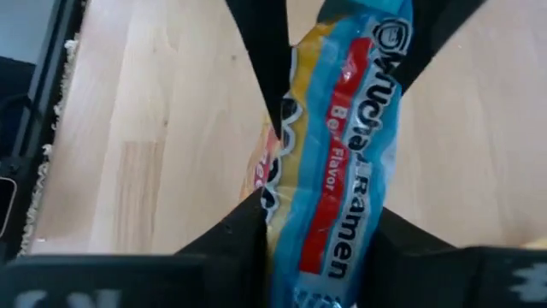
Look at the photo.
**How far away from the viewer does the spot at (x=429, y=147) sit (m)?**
The spot at (x=429, y=147) sits about 0.198 meters away.

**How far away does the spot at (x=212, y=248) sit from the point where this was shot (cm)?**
It's 6.1 centimeters away.

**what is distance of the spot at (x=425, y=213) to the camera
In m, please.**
Approximately 0.187 meters.

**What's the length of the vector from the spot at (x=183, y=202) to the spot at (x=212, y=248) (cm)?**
Somewhere around 15.0 centimeters.

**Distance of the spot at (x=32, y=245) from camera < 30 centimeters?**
Yes

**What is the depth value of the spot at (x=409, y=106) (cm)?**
I'd estimate 20.7 centimeters.

